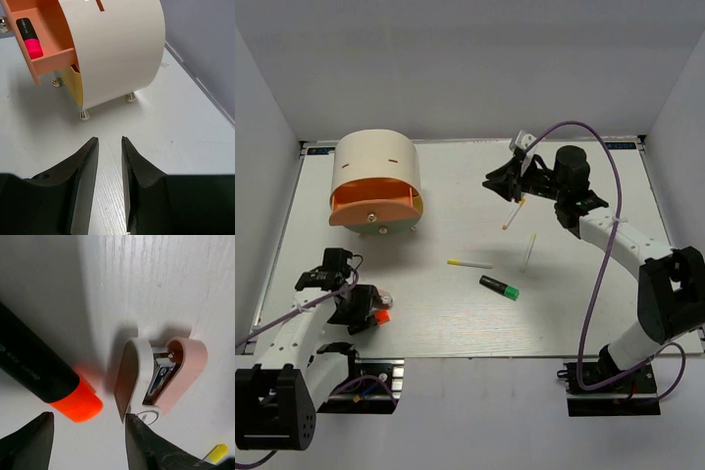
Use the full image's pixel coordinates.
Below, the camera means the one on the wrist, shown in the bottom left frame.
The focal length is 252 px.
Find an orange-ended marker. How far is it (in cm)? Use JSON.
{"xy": [16, 352], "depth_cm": 11.8}
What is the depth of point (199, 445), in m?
0.29
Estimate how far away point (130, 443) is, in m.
0.12
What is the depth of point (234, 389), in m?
0.20
